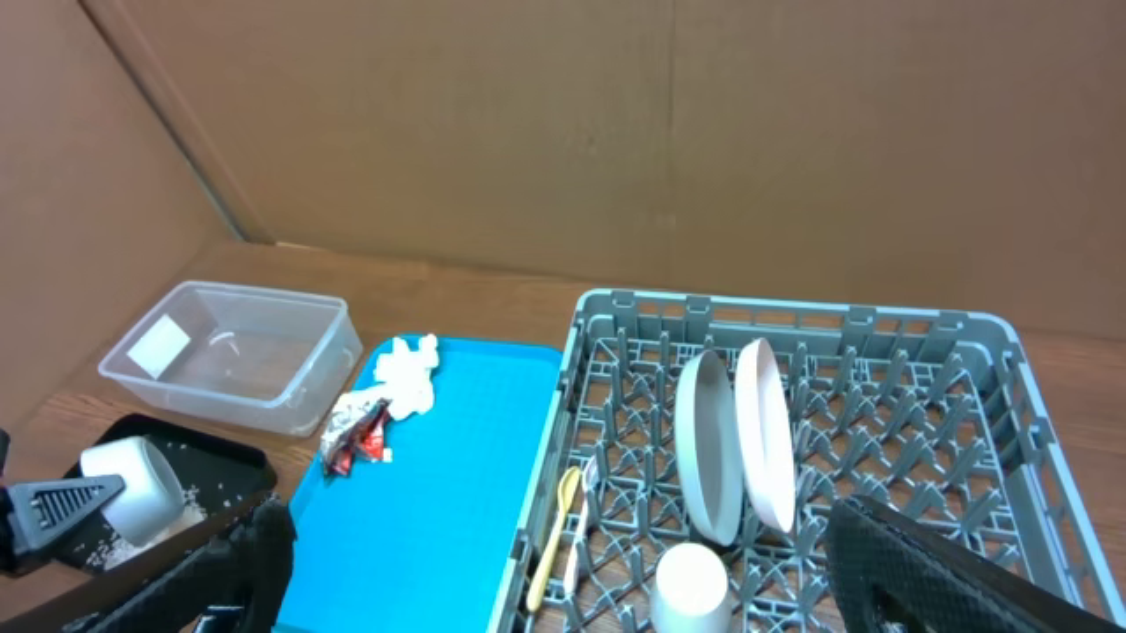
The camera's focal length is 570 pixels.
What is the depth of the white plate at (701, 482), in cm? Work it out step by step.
Actual size: about 16.9 cm
Opposite edges: (696, 357), (718, 544)
Apparent size = sqrt((718 - 696)^2 + (544 - 357)^2) = 188 px
Distance from the camera = focal length * actual size / apparent size = 570 * 16.9 / 188 = 51.2 cm
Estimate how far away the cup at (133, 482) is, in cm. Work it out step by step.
Actual size: about 10.4 cm
Opposite edges: (113, 442), (157, 531)
Apparent size = sqrt((157 - 113)^2 + (531 - 442)^2) = 99 px
Distance from the camera = focal length * actual size / apparent size = 570 * 10.4 / 99 = 59.9 cm
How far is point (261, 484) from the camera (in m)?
0.72
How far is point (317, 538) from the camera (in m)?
0.67
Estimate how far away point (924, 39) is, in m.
0.53
